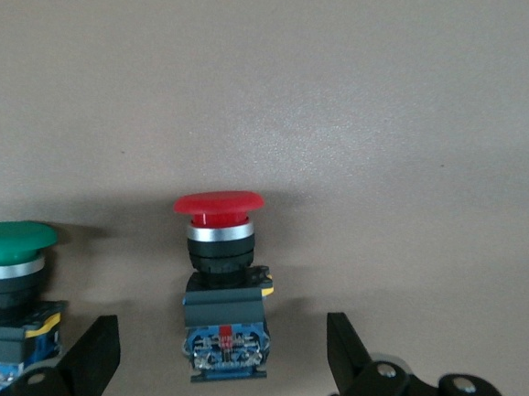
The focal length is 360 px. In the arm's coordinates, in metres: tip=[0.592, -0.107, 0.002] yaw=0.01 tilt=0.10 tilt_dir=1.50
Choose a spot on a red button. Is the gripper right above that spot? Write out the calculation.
Red button: pixel (220, 272)
Spot straight below the gripper: (223, 320)
Error right in the image ~ -0.001 m
Error up in the image ~ 0.024 m
Image right, in the arm's axes = (cos(yaw), sin(yaw)) = (cos(0.01), sin(0.01)) = (1.000, 0.010)
Image up, in the arm's axes = (-sin(yaw), cos(yaw)) = (-0.010, 1.000)
Move = error right * image right + error up * image up = -0.001 * (1.000, 0.010) + 0.024 * (-0.010, 1.000) = (-0.001, 0.024) m
Target = tip + move = (0.592, -0.107) + (-0.001, 0.024) = (0.591, -0.083) m
Distance to move = sqrt((-0.001)**2 + 0.024**2) = 0.024 m
Lined up (within 0.02 m)? 0.024 >= 0.02, so no
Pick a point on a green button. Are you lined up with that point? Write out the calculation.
Green button: pixel (5, 277)
Spot straight below the gripper: (223, 320)
Error right in the image ~ -0.090 m
Error up in the image ~ 0.025 m
Image right, in the arm's axes = (cos(yaw), sin(yaw)) = (cos(0.01), sin(0.01)) = (1.000, 0.010)
Image up, in the arm's axes = (-sin(yaw), cos(yaw)) = (-0.010, 1.000)
Move = error right * image right + error up * image up = -0.090 * (1.000, 0.010) + 0.025 * (-0.010, 1.000) = (-0.090, 0.024) m
Target = tip + move = (0.592, -0.107) + (-0.090, 0.024) = (0.502, -0.083) m
Distance to move = sqrt((-0.090)**2 + 0.024**2) = 0.093 m
Lined up (within 0.02 m)? 0.093 >= 0.02, so no
